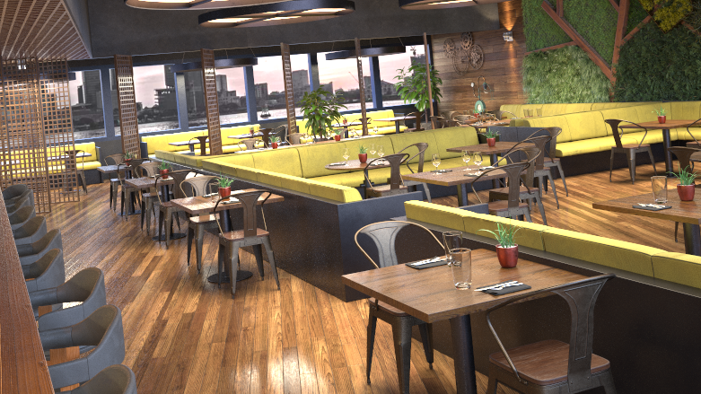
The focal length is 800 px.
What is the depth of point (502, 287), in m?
3.696
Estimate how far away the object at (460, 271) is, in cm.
378.5
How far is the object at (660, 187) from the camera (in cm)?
545.4
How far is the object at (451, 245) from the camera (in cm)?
420.7
